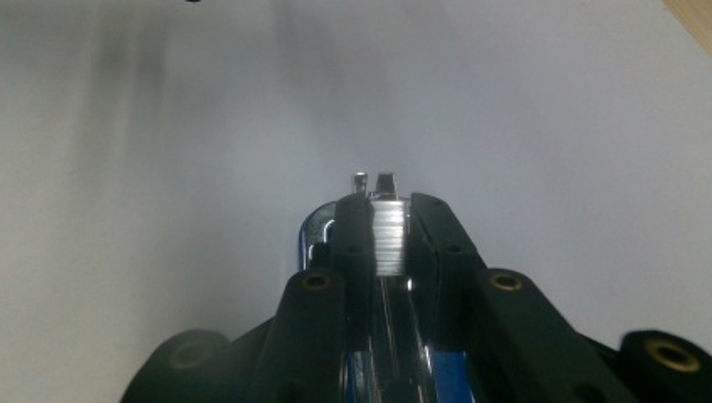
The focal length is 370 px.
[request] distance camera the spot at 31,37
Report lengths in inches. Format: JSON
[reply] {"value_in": 8.6}
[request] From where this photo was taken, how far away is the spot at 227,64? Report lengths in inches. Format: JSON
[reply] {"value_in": 8.3}
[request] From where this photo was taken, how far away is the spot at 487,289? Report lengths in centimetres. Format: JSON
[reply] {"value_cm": 6.5}
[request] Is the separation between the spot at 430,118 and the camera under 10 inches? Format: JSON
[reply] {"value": true}
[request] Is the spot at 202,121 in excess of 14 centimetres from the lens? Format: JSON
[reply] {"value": true}
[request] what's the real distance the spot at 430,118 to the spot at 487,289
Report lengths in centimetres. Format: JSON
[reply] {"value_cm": 14.4}
